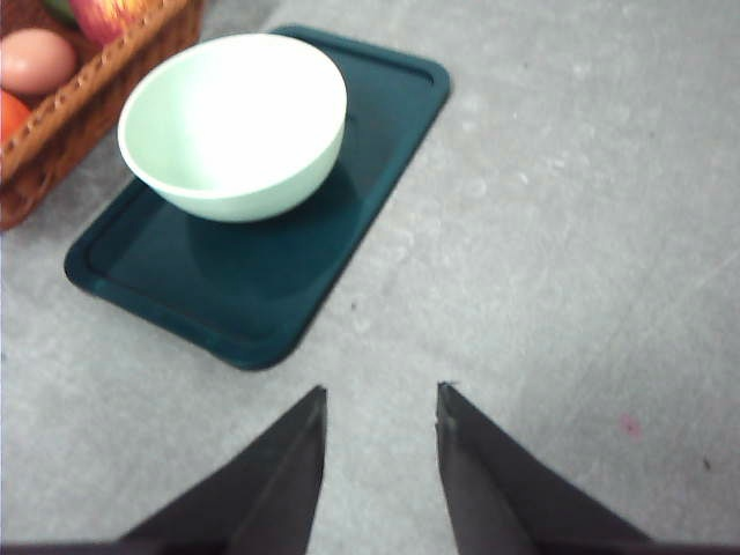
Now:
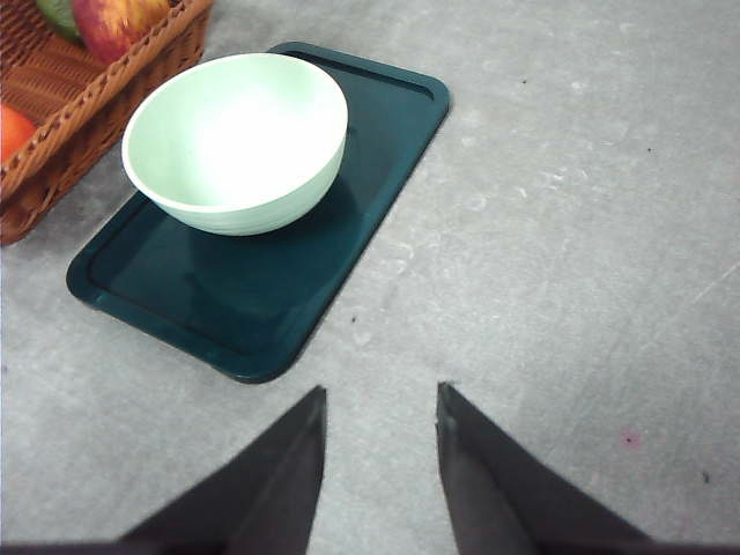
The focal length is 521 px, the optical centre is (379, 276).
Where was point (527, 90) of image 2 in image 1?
[529, 74]
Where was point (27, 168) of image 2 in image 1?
[22, 153]
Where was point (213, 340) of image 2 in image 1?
[212, 327]
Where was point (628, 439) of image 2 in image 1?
[629, 427]
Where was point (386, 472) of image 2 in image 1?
[387, 459]
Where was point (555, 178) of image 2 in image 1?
[556, 164]
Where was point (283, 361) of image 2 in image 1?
[284, 348]
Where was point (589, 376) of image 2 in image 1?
[589, 363]
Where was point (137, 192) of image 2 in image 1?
[134, 178]
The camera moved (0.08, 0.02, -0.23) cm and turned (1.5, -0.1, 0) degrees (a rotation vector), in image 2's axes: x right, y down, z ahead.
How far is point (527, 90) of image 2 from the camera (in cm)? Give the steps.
In image 1: (529, 74)
Lens distortion: small
Corrected for the turn = (529, 74) rotated by (-1.5, 0.1, 0) degrees = (529, 89)
Disparity in x = 529 − 527 = 2 px, too small to triangulate
Depth by eye ≈ 40.3 cm
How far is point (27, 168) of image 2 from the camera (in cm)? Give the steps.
In image 1: (22, 153)
Lens distortion: small
Corrected for the turn = (22, 153) rotated by (-1.5, 0.1, 0) degrees = (25, 167)
Disparity in x = 25 − 27 = -2 px, too small to triangulate
Depth by eye ≈ 30.8 cm
